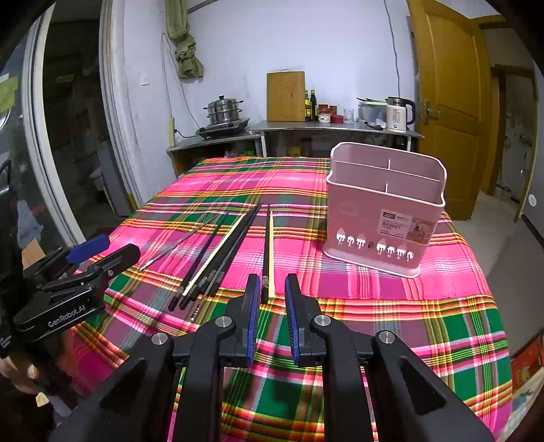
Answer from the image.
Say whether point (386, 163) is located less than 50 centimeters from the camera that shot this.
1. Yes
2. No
1. Yes
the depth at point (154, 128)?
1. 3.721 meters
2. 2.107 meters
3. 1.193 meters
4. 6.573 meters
3. 1.193 meters
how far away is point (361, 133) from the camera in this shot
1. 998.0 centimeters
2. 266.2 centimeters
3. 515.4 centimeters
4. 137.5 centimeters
4. 137.5 centimeters
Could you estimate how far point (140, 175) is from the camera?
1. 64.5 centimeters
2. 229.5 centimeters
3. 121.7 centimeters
3. 121.7 centimeters
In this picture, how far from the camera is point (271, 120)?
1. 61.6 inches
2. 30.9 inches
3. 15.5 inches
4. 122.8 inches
1. 61.6 inches
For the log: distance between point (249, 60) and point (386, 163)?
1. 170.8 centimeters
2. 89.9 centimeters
1. 170.8 centimeters
